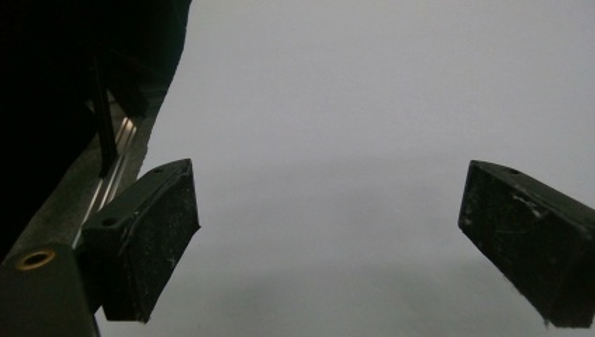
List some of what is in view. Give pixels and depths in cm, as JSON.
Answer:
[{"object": "white tabletop", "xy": [365, 106], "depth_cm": 19.1}]

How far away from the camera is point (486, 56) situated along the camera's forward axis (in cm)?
20.7

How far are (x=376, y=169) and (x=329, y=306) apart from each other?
0.073 metres

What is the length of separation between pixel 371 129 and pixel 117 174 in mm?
1134

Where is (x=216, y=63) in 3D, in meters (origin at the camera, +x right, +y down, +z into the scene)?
(-0.064, -0.083, 0.240)

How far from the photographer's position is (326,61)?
8.93 inches

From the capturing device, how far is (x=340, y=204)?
5.85 inches

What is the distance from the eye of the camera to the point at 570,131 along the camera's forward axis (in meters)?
0.158

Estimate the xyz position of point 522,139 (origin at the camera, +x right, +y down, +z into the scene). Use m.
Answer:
(0.118, -0.015, 0.159)

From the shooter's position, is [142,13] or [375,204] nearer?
[375,204]

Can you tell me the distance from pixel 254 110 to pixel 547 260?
16.8cm

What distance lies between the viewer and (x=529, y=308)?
109mm

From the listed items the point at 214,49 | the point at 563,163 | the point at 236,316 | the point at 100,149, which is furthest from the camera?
the point at 100,149

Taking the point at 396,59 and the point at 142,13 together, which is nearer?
the point at 396,59

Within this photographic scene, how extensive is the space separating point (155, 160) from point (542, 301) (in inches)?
7.10

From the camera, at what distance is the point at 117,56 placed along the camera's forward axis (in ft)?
3.374

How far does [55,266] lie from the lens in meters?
0.058

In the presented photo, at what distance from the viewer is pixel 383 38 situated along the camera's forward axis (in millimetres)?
238
